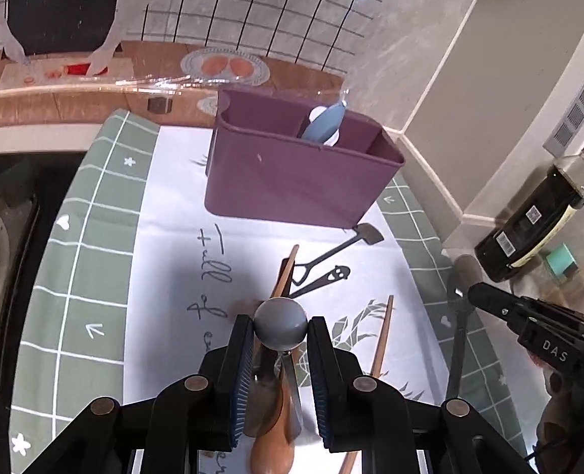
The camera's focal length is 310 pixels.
Prompt: Assess if the grey round-ended utensil near <280, 324> is at a larger distance from the camera than the wooden spoon near <273, 447>. True or false?
Response: False.

Prompt: the depth at the spot at pixel <278, 52>? (in cm) Answer in a sentence.
Response: The z-distance from the camera to the spot at pixel <278, 52> is 35.3cm.

Prompt: What's the camera depth reading for the bench near <171, 185>? (in cm) Answer in a sentence.
Response: Looking through the camera, the bench near <171, 185> is about 30.9cm away.

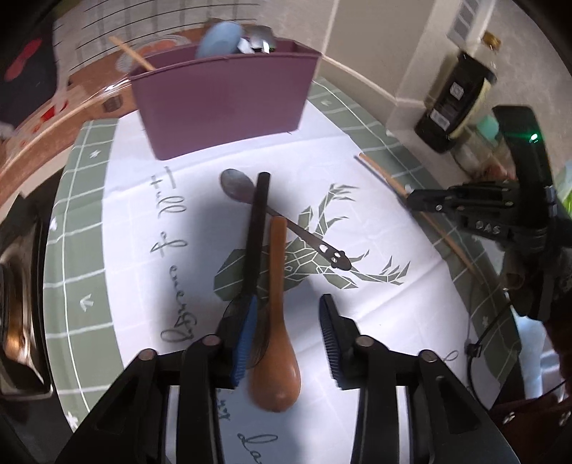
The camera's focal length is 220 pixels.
Prompt: Assess if the spot at pixel <349, 398> is at a larger distance from the camera than the black-handled utensil near <257, 236>. True or false?
Response: False.

Prompt: the depth at the purple utensil bin near <225, 104>? (in cm) Answer in a sentence.
Response: The z-distance from the camera to the purple utensil bin near <225, 104> is 17.6cm.

Prompt: What's the camera depth reading for the wooden chopstick near <445, 236>? (in cm) Answer in a sentence.
Response: Looking through the camera, the wooden chopstick near <445, 236> is about 20.3cm away.

